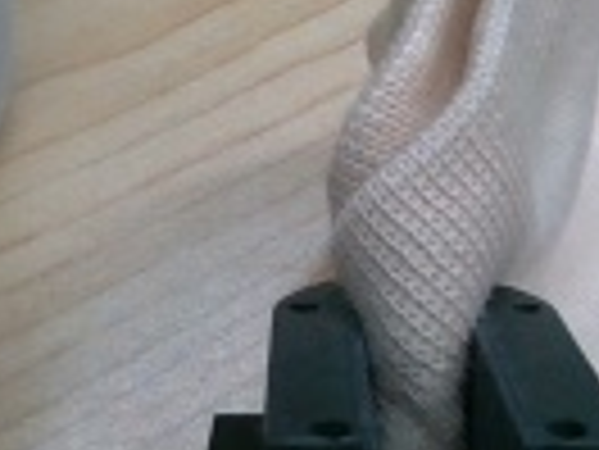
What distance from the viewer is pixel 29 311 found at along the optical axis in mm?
143

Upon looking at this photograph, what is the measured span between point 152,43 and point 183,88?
1.2 centimetres

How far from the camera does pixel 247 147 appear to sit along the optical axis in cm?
16.9

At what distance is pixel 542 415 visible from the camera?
3.05 inches

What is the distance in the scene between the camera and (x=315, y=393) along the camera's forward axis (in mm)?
83

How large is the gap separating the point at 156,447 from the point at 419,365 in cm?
5.3

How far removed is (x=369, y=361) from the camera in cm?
9.6

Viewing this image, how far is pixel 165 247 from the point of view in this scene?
153 mm

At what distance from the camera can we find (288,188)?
0.165 meters

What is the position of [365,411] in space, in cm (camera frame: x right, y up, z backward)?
(0.5, -1.6, -8.1)

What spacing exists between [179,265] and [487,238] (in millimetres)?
66

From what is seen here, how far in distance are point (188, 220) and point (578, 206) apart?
0.060m

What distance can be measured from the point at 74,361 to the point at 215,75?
6.3 centimetres

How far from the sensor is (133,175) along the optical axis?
16.1cm

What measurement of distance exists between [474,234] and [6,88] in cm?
8.7

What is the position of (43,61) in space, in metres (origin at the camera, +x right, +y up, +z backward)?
(-0.045, 0.028, -0.174)

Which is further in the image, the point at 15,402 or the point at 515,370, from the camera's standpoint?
the point at 15,402

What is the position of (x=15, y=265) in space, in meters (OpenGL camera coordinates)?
(-0.042, -0.006, -0.147)

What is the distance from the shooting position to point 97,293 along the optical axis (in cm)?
14.6
